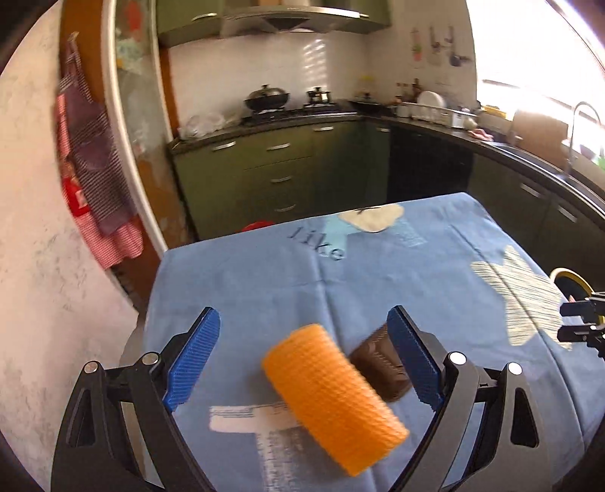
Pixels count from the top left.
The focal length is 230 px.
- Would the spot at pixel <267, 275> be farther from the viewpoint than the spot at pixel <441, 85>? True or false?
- False.
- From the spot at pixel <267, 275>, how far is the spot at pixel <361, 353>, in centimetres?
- 16.3 centimeters.
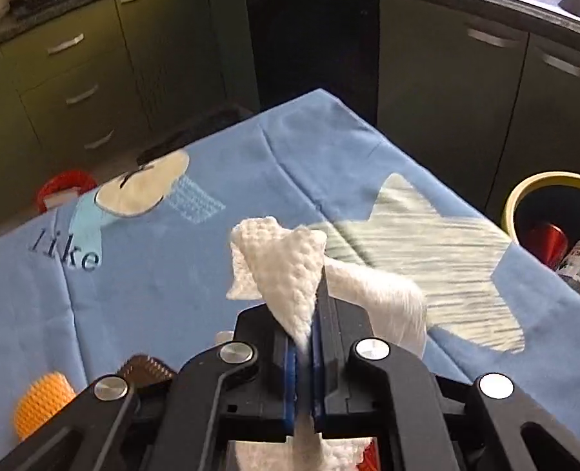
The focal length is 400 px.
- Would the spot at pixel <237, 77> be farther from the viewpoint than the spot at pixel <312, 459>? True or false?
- True.
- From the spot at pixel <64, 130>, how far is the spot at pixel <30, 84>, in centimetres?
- 23.8 centimeters.
